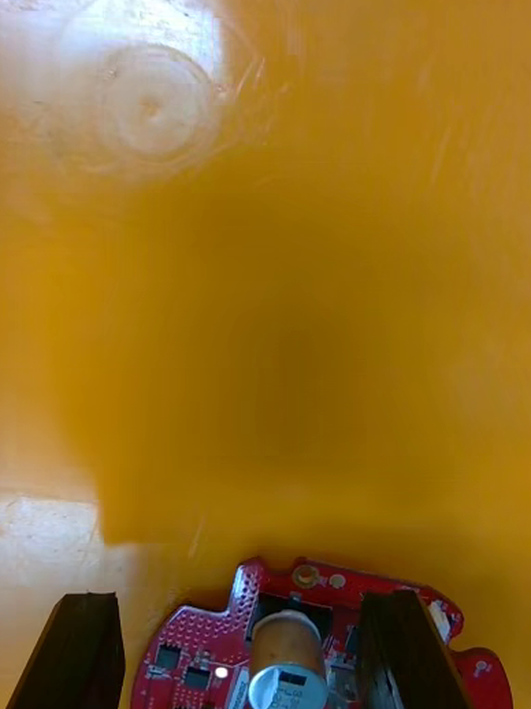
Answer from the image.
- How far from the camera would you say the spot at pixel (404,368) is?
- roughly 11.2 cm
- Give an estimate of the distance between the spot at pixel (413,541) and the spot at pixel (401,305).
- roughly 5.6 cm
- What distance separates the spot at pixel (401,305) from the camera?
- roughly 10.8 cm
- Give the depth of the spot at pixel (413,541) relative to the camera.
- roughly 12.5 cm
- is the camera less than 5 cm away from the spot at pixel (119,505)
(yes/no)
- no
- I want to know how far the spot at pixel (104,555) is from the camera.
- roughly 11.7 cm
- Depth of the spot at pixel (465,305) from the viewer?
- roughly 10.9 cm
